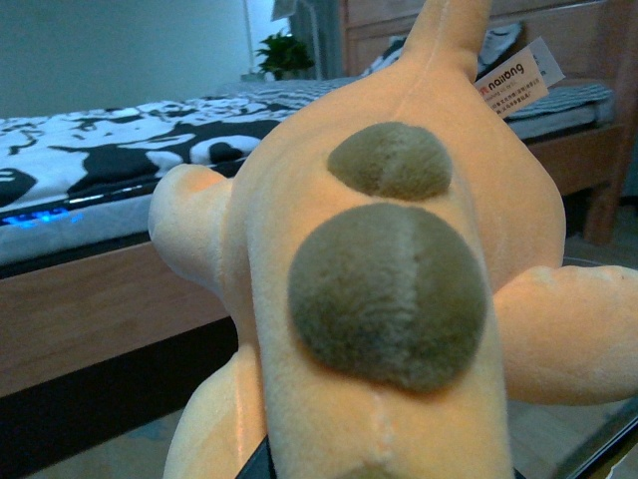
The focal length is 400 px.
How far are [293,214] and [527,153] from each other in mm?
111

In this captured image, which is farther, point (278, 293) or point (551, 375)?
point (551, 375)

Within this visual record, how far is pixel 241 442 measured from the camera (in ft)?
0.325

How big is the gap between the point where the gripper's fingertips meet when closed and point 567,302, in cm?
5.9

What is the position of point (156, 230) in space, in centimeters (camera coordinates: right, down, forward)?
(-6.1, -0.5, 14.9)

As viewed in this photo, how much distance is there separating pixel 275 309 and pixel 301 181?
2.4 cm

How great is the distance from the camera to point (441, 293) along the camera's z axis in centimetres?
5.5

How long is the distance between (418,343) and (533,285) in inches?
2.89

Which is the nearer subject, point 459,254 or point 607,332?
point 459,254

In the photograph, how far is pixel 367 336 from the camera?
55 mm

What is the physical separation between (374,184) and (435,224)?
12mm

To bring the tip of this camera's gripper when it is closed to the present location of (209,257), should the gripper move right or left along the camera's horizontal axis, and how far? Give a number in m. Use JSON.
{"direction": "left", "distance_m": 0.043}

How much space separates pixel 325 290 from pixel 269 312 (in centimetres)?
1.3

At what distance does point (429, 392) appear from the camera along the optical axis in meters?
0.055

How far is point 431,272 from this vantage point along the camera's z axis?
56 mm

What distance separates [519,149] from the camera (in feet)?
0.455

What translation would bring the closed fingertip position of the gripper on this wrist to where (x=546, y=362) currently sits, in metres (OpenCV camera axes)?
(0.052, 0.009, 0.003)

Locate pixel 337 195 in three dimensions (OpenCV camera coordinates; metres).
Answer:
(0.003, -0.008, 0.067)

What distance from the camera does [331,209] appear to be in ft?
0.215

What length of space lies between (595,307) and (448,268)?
0.238ft

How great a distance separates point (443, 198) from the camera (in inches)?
2.65

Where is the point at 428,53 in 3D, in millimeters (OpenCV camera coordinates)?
(40, -71, 146)

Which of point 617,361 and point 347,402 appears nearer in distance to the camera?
point 347,402

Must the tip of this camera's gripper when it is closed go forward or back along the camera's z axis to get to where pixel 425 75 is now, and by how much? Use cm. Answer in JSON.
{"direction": "forward", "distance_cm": 4.0}

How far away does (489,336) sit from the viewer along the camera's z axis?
62 mm
